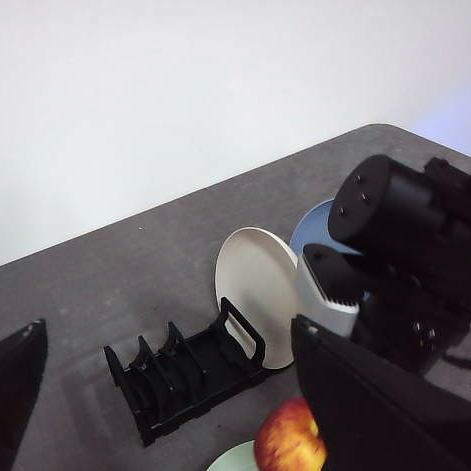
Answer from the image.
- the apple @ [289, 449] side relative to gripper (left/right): right
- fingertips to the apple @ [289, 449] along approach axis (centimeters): 17.1
